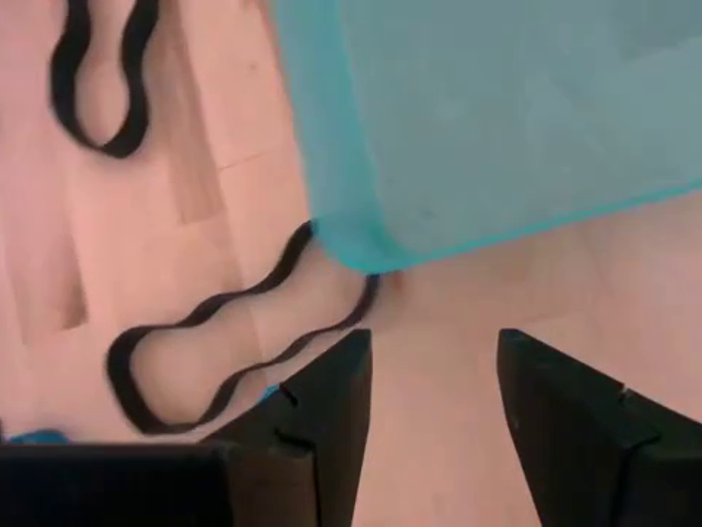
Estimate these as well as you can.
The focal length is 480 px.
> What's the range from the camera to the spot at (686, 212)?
169 mm or so.
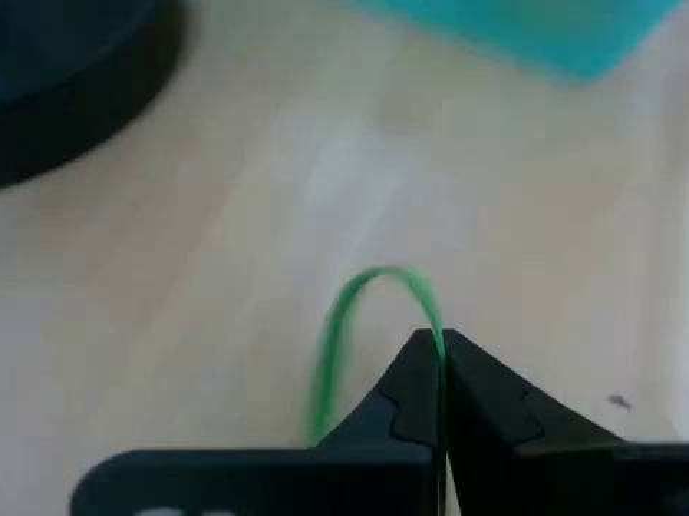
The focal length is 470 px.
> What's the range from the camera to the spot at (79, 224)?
134 mm or so.
